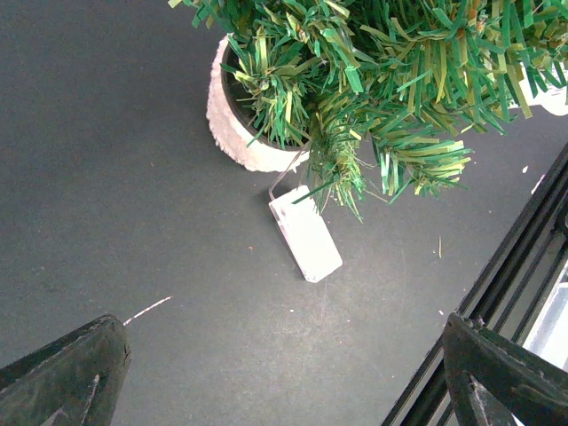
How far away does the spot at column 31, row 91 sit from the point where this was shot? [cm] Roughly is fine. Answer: It's about 24 centimeters away.
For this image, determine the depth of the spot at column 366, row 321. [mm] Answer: It's roughly 321 millimeters from the lens.
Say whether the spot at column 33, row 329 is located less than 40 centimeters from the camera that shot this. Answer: Yes
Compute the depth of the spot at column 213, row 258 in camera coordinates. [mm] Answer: Its depth is about 271 millimeters.
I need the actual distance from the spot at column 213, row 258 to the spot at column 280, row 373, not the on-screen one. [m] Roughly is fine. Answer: Somewhere around 0.11 meters.
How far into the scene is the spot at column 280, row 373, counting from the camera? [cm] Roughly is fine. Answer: 28 centimeters, roughly.
